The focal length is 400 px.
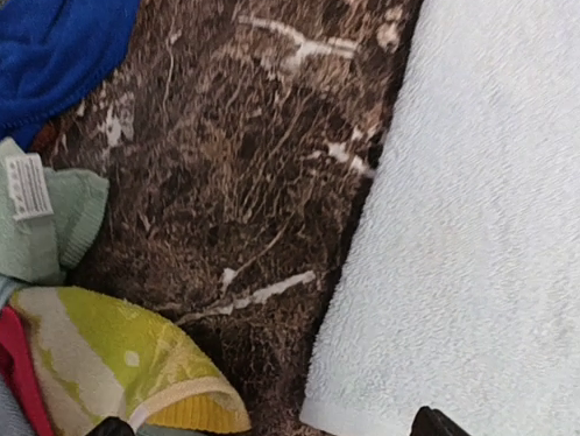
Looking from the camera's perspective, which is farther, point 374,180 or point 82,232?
point 82,232

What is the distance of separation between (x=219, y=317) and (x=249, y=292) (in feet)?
0.067

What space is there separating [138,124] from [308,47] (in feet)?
0.338

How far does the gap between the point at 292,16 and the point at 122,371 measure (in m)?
0.202

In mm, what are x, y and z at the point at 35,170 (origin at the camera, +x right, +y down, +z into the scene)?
(-117, -22, 158)

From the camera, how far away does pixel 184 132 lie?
20.4 cm

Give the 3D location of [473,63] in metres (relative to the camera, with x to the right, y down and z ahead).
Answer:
(0.090, -0.075, 0.171)

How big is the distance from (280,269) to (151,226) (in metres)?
0.073

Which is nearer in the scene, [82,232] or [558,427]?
[558,427]

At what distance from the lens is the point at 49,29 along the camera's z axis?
7.87 inches

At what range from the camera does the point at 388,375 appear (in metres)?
0.167

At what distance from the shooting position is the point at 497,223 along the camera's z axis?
0.163 metres

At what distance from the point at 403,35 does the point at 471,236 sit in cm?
10.3

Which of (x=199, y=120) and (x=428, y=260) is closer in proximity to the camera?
(x=428, y=260)

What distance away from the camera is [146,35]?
219 millimetres

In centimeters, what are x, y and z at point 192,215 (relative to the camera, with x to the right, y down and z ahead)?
(-4.9, -0.2, 19.7)

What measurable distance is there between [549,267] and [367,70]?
12.6cm

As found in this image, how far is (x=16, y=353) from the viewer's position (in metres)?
0.158

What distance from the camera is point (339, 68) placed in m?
0.188

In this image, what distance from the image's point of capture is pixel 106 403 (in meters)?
0.167

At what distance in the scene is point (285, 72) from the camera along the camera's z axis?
0.637 feet
